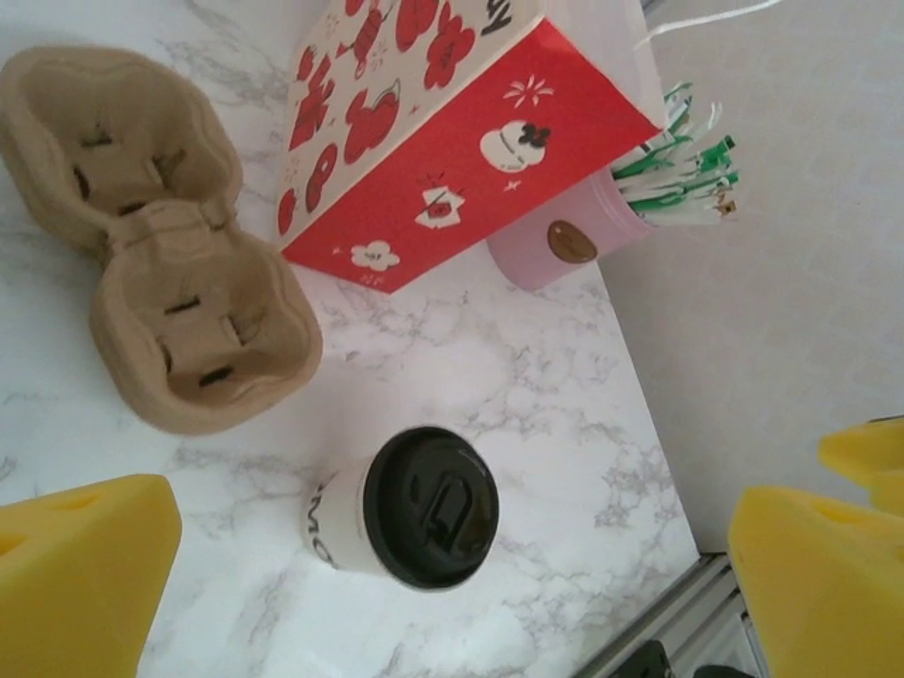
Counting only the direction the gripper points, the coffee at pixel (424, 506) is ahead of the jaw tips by 13.8 cm.
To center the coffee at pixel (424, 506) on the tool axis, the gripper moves 1.7 cm to the left and 14.6 cm down.
